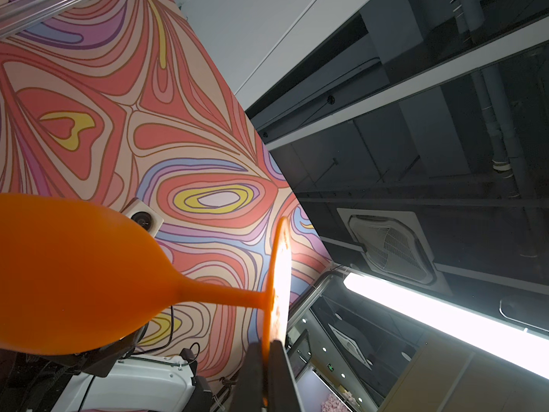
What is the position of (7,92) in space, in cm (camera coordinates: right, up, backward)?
(-59.4, 23.6, -53.8)

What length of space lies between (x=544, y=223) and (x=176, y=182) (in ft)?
7.489

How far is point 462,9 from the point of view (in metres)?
1.424

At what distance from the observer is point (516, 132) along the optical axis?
1590mm

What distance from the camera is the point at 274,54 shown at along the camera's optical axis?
88.87 inches

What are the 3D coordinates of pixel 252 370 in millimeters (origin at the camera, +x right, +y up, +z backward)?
(-7, -45, -73)

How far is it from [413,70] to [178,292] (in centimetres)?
205.6

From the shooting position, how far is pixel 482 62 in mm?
1238

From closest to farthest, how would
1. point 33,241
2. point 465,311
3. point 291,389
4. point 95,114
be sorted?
point 291,389
point 33,241
point 465,311
point 95,114

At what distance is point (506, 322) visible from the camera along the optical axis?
0.509 meters

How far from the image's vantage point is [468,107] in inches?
66.06

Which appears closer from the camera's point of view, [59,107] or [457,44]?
[59,107]

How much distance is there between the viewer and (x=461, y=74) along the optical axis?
1332 millimetres

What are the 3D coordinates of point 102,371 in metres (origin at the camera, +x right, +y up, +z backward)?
(-0.195, -0.175, -0.275)

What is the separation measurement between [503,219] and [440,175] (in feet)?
1.577

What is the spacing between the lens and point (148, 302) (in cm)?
10.3

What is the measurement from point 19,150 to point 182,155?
0.357 metres

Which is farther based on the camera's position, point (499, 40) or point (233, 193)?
point (499, 40)

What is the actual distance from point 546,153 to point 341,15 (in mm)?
1443

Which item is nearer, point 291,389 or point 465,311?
point 291,389

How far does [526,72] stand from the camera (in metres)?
1.481

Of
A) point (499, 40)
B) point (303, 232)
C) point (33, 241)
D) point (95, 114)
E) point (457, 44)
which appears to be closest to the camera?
point (33, 241)

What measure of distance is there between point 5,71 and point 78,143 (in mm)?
192
